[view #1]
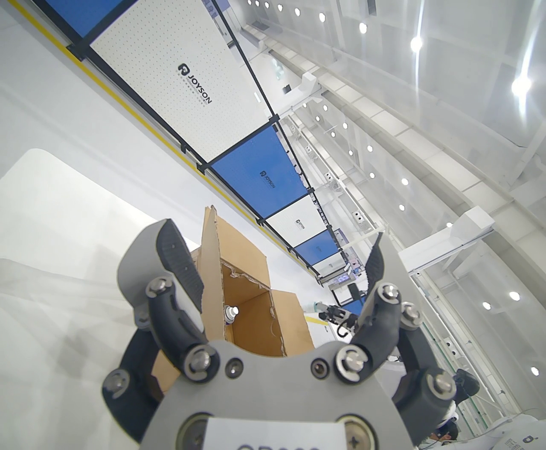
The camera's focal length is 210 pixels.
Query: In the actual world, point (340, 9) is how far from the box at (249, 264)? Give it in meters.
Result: Around 11.21m.
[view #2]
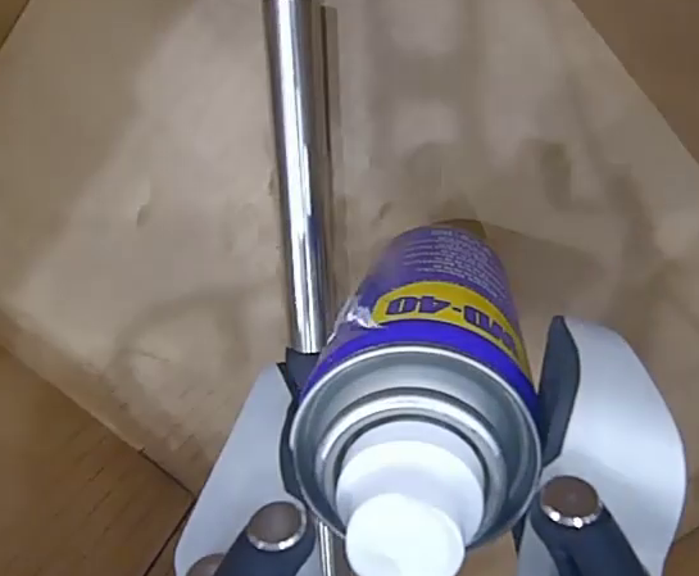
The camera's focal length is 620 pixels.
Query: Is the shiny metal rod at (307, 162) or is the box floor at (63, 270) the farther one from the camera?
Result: The box floor sits farther back.
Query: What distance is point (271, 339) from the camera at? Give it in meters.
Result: Maybe 0.23m.
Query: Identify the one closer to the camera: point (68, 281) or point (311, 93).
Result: Going with point (311, 93).
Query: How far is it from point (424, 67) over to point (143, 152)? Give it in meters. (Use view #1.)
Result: Best guess: 8.61m.
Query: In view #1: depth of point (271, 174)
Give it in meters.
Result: About 2.91m.
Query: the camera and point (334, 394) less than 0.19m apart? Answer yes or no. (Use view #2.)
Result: Yes
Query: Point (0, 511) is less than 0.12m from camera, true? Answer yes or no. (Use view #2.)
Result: No
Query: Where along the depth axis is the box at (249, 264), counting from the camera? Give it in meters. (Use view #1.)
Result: Looks like 0.58m.
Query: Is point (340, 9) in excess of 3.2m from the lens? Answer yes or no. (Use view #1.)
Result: Yes
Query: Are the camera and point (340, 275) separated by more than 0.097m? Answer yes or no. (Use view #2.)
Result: Yes
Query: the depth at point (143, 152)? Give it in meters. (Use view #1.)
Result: 1.67m from the camera.
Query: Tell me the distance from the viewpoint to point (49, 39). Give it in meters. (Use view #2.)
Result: Roughly 0.20m.
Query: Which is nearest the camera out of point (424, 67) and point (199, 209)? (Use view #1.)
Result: Point (199, 209).
